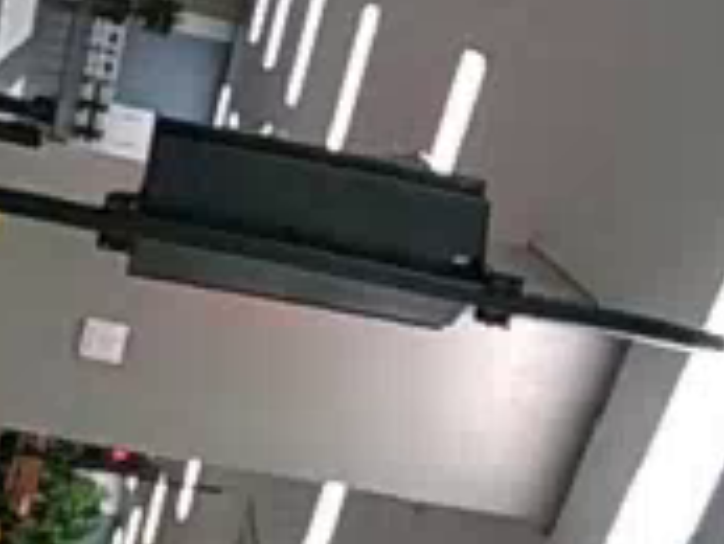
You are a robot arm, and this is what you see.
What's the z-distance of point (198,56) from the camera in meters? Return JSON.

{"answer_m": 10.78}

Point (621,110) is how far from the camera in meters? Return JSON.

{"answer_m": 3.03}

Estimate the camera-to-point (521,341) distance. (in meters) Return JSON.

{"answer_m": 2.69}

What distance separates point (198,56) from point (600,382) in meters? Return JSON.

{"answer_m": 8.92}

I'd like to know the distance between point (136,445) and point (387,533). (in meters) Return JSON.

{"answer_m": 1.95}

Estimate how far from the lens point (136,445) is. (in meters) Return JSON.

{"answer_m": 2.57}

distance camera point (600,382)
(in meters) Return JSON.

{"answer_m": 2.79}

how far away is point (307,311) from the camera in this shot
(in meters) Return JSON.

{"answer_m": 2.53}

